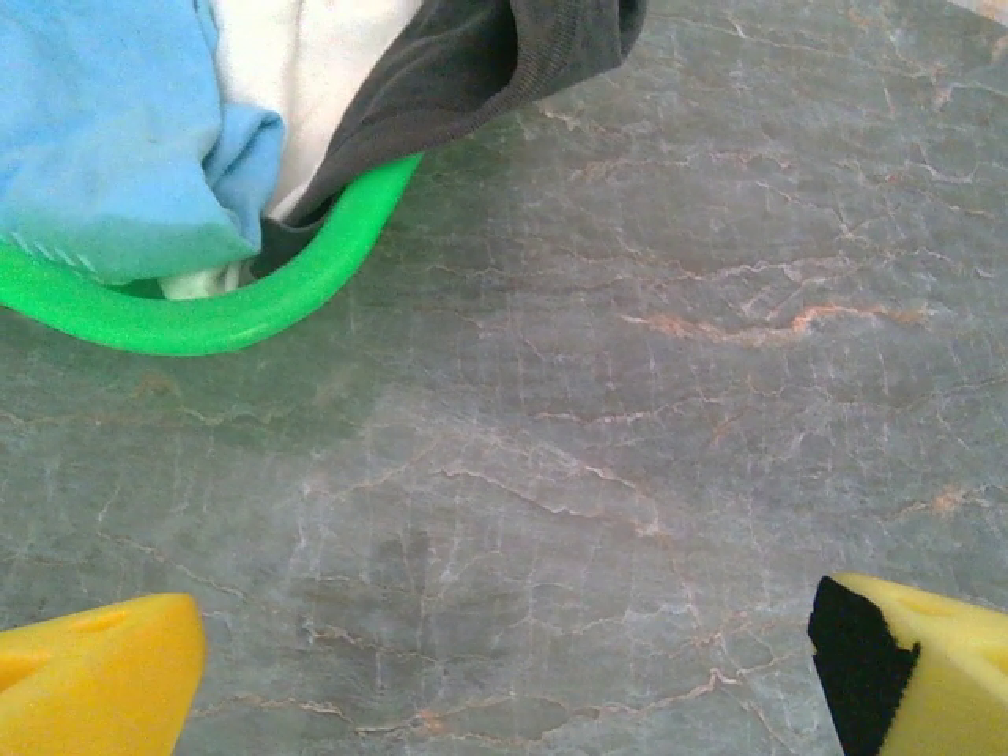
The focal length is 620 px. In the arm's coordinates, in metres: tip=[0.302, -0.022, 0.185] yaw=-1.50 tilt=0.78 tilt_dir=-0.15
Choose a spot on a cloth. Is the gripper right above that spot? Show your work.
Cloth: pixel (134, 177)
Where the gripper would land: (423, 588)
Gap right in the image ≈ -0.099 m
Gap up in the image ≈ 0.124 m
Image right, in the arm's axes = (cos(yaw), sin(yaw)) = (cos(-1.50), sin(-1.50)) = (0.071, -0.997)
Image up, in the arm's axes = (-sin(yaw), cos(yaw)) = (0.997, 0.071)
Move = gap right * image right + gap up * image up = -0.099 * (0.071, -0.997) + 0.124 * (0.997, 0.071) = (0.117, 0.108) m
Target = tip + move = (0.302, -0.022) + (0.117, 0.108) = (0.419, 0.086) m
Length of the move = sqrt(0.117^2 + 0.108^2) = 0.159 m
Lined up (within 0.02 m)? 0.159 >= 0.02, so no
